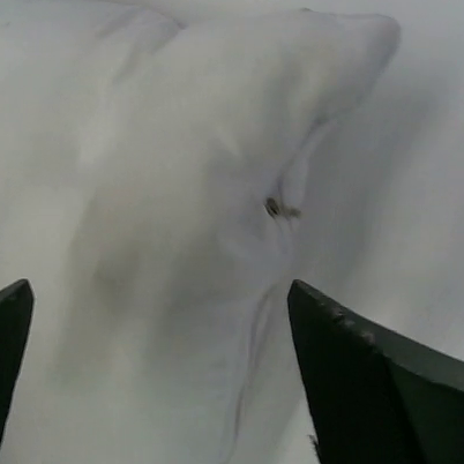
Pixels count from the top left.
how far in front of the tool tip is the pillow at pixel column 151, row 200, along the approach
About 1.5 in.
